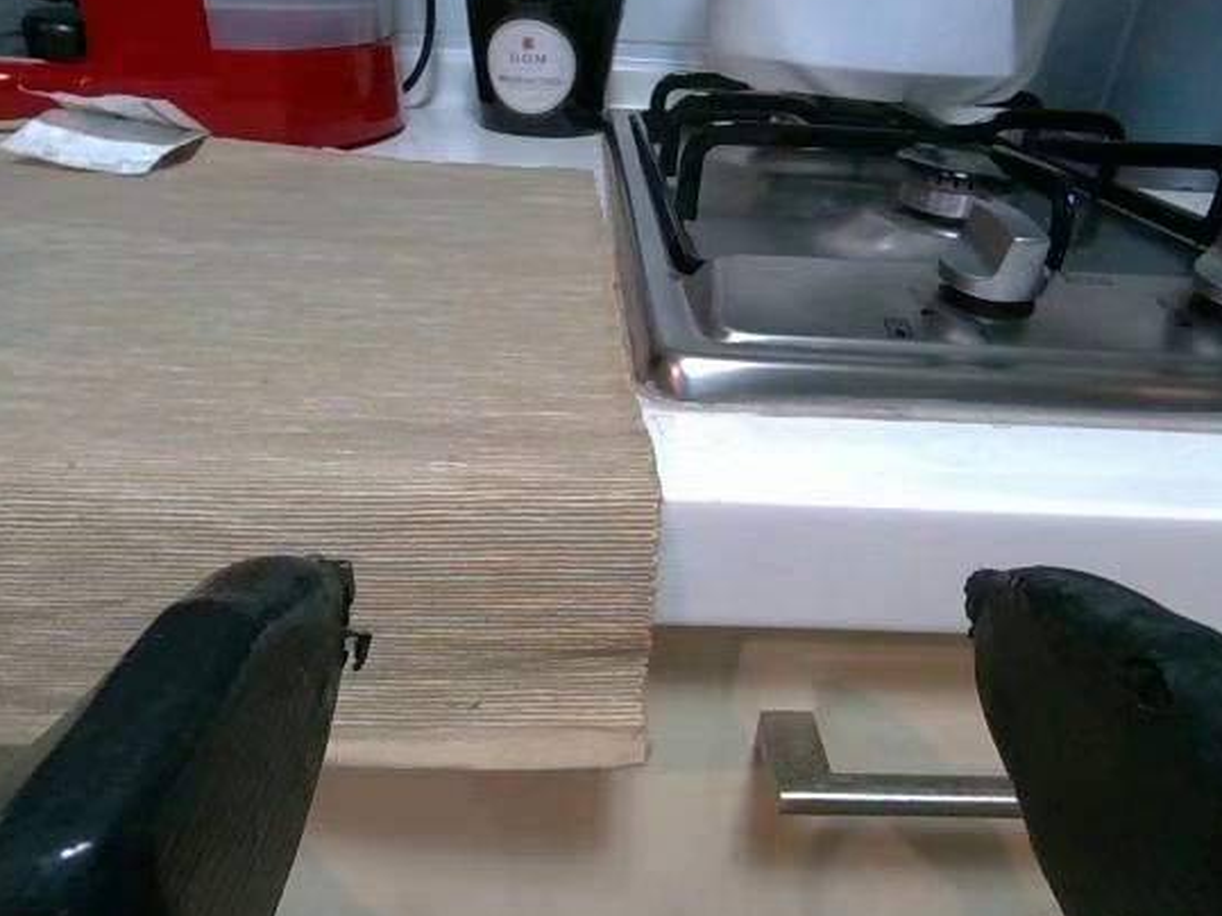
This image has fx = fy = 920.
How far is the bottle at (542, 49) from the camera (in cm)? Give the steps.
Physical span ≈ 8.7 cm
Edge pixels: (474, 49), (613, 49)
Span in the image = 613 − 474 = 139 px
Distance from the camera = focal length × physical span / span in the image = 920 × 8.7 / 139 = 57.6 cm
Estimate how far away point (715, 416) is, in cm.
23.7
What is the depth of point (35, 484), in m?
0.19
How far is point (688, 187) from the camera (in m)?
0.38
